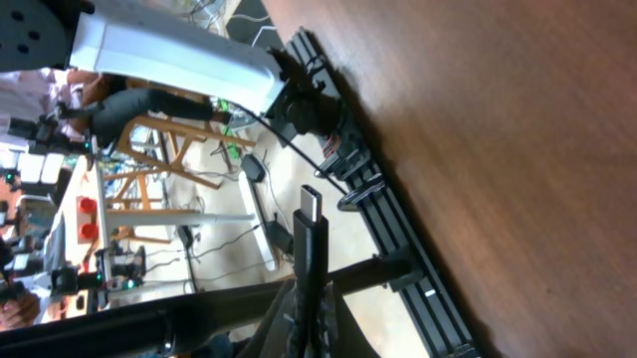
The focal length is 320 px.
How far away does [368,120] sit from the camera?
49.1 cm

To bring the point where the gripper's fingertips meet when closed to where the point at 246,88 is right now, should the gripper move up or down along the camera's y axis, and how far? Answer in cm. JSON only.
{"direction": "up", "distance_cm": 13.6}

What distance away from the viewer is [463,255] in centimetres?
38.4

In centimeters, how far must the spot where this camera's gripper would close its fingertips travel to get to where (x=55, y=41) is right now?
27.2

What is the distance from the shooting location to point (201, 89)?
34.0 centimetres

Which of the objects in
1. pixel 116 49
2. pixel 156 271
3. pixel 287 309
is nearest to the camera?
pixel 287 309

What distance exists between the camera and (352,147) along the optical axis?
1.525 ft

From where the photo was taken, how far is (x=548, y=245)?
32.9 cm

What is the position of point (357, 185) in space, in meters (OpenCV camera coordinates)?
(0.061, 0.010, 0.472)

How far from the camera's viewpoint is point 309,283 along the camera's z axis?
8.3cm

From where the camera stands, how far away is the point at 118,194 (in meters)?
2.611

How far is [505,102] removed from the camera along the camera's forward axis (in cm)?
36.8

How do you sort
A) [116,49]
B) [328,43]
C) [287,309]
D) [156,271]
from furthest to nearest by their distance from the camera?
[156,271] → [328,43] → [116,49] → [287,309]

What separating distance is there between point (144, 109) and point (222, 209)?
898 mm

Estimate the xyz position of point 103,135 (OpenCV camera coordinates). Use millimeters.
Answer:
(-1022, -206, 1540)

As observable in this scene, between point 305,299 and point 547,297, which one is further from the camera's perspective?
point 547,297

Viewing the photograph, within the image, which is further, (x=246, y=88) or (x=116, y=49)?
(x=246, y=88)

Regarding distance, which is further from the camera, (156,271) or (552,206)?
(156,271)

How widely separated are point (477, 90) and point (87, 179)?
5.220 ft

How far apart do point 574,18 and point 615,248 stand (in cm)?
23.3

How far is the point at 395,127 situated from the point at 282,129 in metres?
0.160

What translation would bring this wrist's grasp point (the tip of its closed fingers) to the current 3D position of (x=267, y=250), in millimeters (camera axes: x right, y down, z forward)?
(-268, 361, 1693)

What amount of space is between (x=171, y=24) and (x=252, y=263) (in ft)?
5.739

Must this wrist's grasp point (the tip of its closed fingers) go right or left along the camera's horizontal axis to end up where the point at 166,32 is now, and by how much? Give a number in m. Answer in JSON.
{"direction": "left", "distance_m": 0.133}

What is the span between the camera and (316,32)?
1.912 feet

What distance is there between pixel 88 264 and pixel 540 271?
144.7 cm

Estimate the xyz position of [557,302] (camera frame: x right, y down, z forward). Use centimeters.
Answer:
(24.2, 12.5, 32.0)
